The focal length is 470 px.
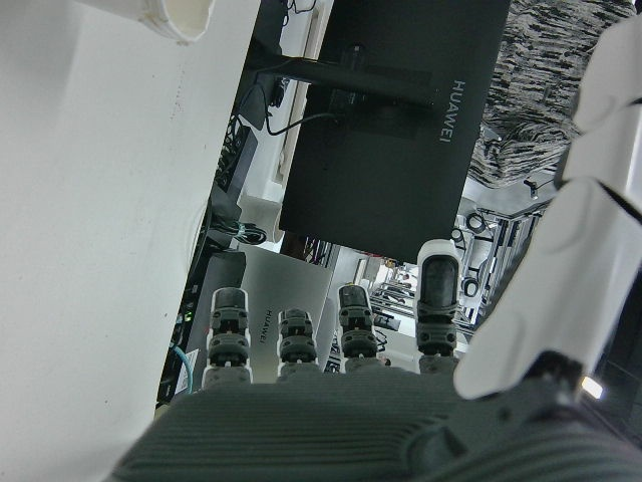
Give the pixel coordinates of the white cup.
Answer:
(170,15)

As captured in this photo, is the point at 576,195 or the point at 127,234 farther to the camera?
the point at 127,234

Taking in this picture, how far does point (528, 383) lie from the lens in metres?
0.079

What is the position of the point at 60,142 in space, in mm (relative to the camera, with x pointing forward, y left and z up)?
(377, 213, 83)

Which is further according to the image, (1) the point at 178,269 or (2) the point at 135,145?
(1) the point at 178,269

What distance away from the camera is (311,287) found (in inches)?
35.38

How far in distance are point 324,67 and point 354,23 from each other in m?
0.153

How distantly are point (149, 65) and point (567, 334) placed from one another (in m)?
0.473

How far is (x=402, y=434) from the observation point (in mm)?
86

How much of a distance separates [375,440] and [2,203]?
36.1 centimetres

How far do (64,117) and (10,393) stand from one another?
0.240 metres

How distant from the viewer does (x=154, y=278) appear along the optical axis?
0.576 meters

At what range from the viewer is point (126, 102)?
0.440 meters

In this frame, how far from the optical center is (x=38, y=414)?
441mm

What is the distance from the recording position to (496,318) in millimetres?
90

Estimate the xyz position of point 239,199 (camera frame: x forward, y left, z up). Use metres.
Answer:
(0.907, 0.162, 0.088)

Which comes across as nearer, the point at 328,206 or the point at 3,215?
the point at 3,215

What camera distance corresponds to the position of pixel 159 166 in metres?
0.520
